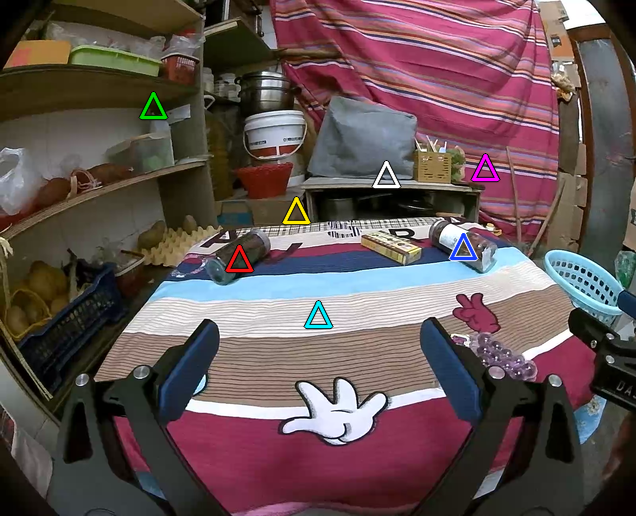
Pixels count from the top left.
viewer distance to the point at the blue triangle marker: 15.4 in.
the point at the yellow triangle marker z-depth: 33.5 in.
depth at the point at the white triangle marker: 38.3 in.
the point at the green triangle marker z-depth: 25.9 in.
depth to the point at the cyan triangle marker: 12.4 in.
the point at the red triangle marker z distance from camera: 16.1 in.
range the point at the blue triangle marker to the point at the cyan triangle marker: 11.3 in.
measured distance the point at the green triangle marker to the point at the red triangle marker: 31.5 in.
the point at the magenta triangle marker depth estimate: 46.2 in.
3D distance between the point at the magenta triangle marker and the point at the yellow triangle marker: 46.9 in.
